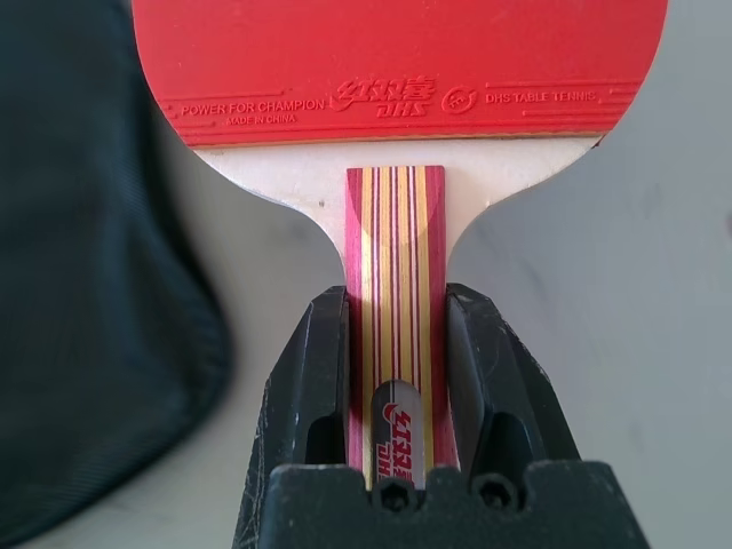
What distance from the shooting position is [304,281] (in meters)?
0.165

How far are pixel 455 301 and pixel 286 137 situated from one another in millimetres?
58

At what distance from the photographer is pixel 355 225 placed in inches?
4.36

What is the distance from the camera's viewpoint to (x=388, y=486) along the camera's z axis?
0.202 ft

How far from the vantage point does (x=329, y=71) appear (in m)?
0.109

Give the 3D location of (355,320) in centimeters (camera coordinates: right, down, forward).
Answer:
(-0.1, 1.1, 11.0)

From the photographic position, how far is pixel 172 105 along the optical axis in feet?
0.374

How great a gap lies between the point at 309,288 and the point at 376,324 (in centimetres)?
6.1

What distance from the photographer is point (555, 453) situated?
0.070m

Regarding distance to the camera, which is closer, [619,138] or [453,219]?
[453,219]

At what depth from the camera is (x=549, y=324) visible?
15.3 cm

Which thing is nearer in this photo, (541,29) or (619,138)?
(541,29)

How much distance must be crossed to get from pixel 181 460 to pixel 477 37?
159 millimetres

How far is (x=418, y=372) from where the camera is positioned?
0.107 m

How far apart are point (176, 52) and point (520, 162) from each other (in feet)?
0.296

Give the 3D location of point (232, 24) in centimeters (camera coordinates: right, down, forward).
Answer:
(-3.1, -6.1, 10.9)

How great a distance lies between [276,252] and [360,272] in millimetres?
66

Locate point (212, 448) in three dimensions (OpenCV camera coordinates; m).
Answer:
(-0.051, 0.061, 0.156)

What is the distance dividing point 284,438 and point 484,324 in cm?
4.8

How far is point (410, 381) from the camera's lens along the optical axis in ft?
0.350

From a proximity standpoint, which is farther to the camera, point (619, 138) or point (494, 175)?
point (619, 138)
